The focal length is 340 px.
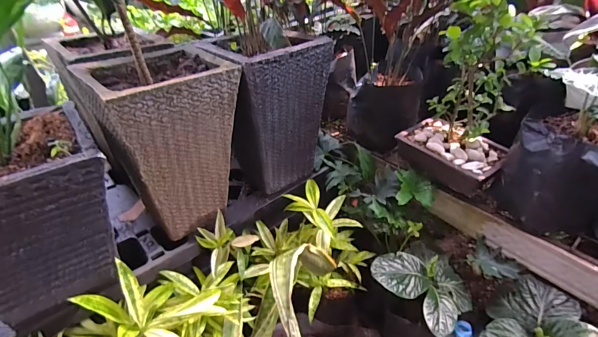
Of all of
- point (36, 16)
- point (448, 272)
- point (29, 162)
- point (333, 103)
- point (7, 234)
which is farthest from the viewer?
point (36, 16)

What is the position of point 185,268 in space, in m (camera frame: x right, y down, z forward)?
(-0.261, 0.228, 0.777)

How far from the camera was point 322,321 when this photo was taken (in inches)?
37.12

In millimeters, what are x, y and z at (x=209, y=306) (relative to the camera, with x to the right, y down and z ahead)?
(-169, 260, 642)

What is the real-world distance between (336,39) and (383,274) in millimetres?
739

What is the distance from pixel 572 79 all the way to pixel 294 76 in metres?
0.517

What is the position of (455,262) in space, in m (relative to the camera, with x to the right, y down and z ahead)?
(0.513, 0.308, 1.112)

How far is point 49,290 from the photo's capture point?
58.0cm

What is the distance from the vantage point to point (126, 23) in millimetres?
562

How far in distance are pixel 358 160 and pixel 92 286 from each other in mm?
677

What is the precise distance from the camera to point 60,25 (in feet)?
7.151

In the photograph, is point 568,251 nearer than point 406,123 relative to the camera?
Yes

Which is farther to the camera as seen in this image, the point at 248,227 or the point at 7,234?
the point at 248,227

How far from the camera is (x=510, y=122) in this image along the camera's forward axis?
881 millimetres

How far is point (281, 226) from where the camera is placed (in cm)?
89.5

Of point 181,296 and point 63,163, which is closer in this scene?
point 63,163

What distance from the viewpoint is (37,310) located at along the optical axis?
582mm

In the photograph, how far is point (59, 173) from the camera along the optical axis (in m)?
0.486

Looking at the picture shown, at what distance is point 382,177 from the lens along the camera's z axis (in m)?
0.870

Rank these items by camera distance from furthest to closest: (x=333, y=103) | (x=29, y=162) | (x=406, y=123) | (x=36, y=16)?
1. (x=36, y=16)
2. (x=333, y=103)
3. (x=406, y=123)
4. (x=29, y=162)

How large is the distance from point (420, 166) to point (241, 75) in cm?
49.4

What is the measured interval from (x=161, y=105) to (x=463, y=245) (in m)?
1.053

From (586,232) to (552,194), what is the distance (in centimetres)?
10.6
